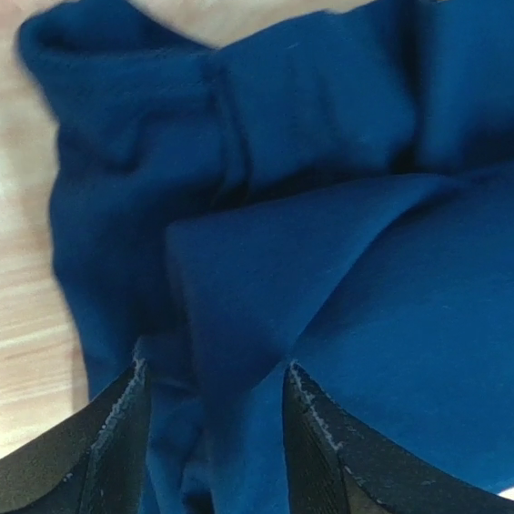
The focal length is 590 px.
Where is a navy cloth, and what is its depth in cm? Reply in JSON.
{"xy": [345, 204], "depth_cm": 14.9}
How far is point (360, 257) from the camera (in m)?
0.15
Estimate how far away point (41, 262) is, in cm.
17.6
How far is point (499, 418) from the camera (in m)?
0.16
